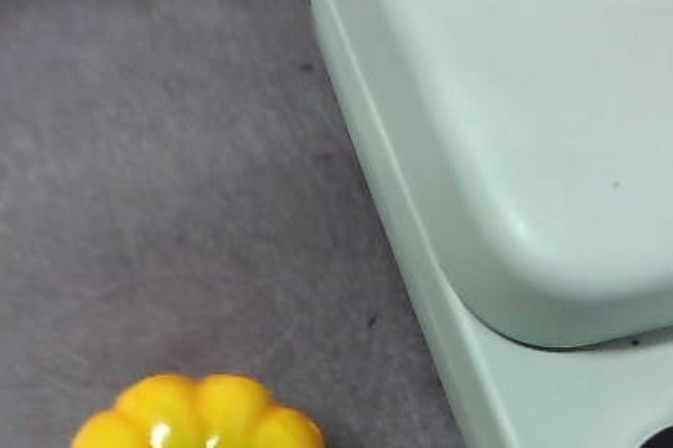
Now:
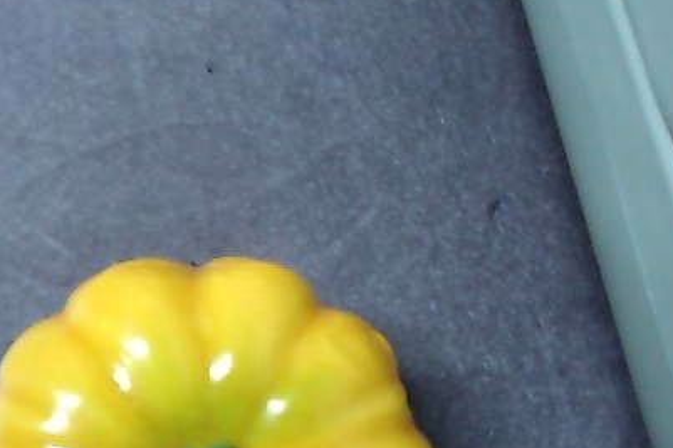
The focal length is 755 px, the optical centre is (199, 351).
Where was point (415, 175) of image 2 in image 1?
[318, 303]
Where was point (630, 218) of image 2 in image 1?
[433, 320]
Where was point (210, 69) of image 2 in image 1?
[179, 241]
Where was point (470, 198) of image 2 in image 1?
[356, 316]
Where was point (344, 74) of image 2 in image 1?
[268, 241]
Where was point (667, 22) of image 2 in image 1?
[429, 210]
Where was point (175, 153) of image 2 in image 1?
[157, 295]
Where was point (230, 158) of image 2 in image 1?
[195, 297]
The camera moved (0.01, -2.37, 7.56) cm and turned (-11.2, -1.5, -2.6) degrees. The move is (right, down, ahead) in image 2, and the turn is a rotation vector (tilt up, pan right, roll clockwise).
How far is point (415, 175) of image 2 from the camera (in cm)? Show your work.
Same point in image 1: (318, 303)
Lens distortion: small
Without the rotation = (318, 303) rotated by (11.2, 1.5, 2.6) degrees = (348, 157)
Parallax in x = 348 - 415 = -67 px
Pixels from centre = 348 - 199 = 149 px
Depth = (focal length * move right - pixels from centre * move ahead) / parallax = (755 * 0.01 - 149 * 7.56) / (-67) = (7.55 - 1126.44) / (-67) = -1118.89 / (-67) = 16.7 cm
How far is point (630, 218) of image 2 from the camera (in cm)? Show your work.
Same point in image 1: (433, 320)
Lens distortion: small
Without the rotation = (433, 320) rotated by (11.2, 1.5, 2.6) degrees = (466, 180)
Parallax in x = 466 - 630 = -164 px
Pixels from centre = 466 - 199 = 267 px
Depth = (focal length * move right - pixels from centre * move ahead) / parallax = (755 * 0.01 - 267 * 7.56) / (-164) = (7.55 - 2018.52) / (-164) = -2010.97 / (-164) = 12.3 cm
